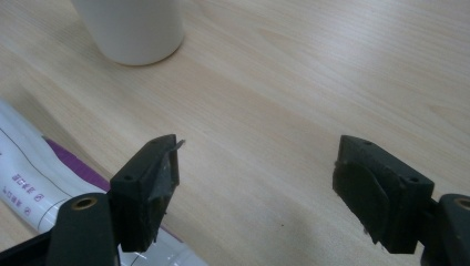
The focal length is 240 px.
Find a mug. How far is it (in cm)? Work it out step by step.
Pixel: (133, 27)
Edges: (90, 32), (183, 32)
Apparent size = 183 - 90 = 93 px
Real size ≈ 6.7 cm
Distance from the camera = focal length · real size / apparent size = 240 · 6.7 / 93 = 17.3 cm
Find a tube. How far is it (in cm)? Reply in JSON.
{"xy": [27, 178], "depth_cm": 10.8}
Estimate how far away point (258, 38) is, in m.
0.210
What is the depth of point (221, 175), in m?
0.144
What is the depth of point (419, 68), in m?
0.192
